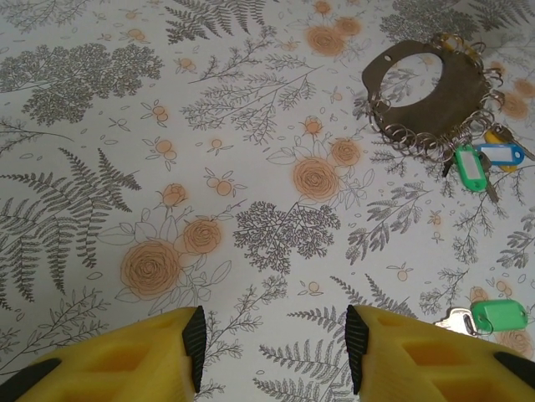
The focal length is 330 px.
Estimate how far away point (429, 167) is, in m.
0.305
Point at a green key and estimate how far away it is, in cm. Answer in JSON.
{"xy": [495, 316], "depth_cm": 25.0}
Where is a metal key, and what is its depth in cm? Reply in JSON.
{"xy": [502, 131], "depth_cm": 34.0}
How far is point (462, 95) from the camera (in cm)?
35.4
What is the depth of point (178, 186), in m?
0.254
